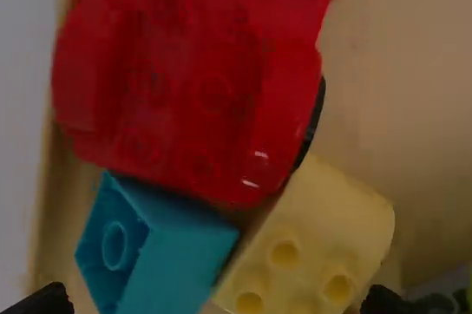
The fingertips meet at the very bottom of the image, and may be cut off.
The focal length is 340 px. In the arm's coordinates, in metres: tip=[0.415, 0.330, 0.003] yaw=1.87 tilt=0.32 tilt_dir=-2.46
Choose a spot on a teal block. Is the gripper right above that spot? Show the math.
Teal block: at (159, 256)
Spot straight below the gripper: (216, 299)
Offset right in the image ≈ -0.012 m
Offset up in the image ≈ 0.017 m
Image right, in the arm's axes = (cos(yaw), sin(yaw)) = (cos(1.87), sin(1.87)) = (-0.295, 0.956)
Image up, in the arm's axes = (-sin(yaw), cos(yaw)) = (-0.956, -0.295)
Move = offset right × image right + offset up × image up = -0.012 × (-0.295, 0.956) + 0.017 × (-0.956, -0.295) = (-0.013, -0.016) m
Target = tip + move = (0.415, 0.330) + (-0.013, -0.016) = (0.402, 0.314) m
Length of the move = √((-0.013)² + (-0.016)²) = 0.021 m
Lined up (within 0.02 m)? 0.021 ≥ 0.02, so no
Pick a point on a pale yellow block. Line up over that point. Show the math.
Pale yellow block: at (311, 256)
Spot straight below the gripper: (216, 299)
Offset right in the image ≈ 0.026 m
Offset up in the image ≈ 0.015 m
Image right, in the arm's axes = (cos(yaw), sin(yaw)) = (cos(1.87), sin(1.87)) = (-0.295, 0.956)
Image up, in the arm's axes = (-sin(yaw), cos(yaw)) = (-0.956, -0.295)
Move = offset right × image right + offset up × image up = 0.026 × (-0.295, 0.956) + 0.015 × (-0.956, -0.295) = (-0.022, 0.020) m
Target = tip + move = (0.415, 0.330) + (-0.022, 0.020) = (0.393, 0.350) m
Length of the move = √((-0.022)² + 0.020²) = 0.030 m
Lined up before the move (within 0.02 m)? 0.030 ≥ 0.02, so no
